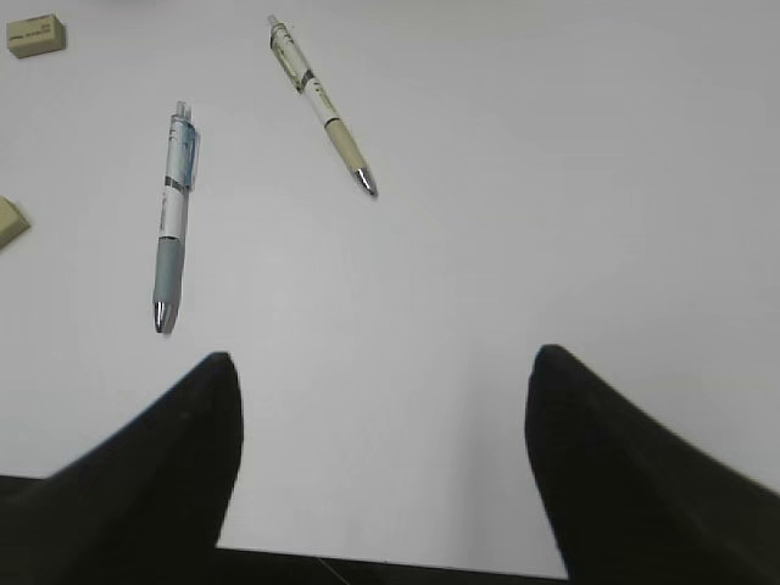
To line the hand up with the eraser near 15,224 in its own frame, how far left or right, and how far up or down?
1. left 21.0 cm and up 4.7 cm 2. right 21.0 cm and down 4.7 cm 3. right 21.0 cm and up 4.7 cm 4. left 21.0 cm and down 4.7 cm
4.
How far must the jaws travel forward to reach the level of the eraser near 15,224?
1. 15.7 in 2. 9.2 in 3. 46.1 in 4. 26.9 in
2.
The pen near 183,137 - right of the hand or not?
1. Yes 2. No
2.
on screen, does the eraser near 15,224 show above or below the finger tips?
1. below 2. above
2.
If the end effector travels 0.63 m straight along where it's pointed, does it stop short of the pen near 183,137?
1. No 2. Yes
1.
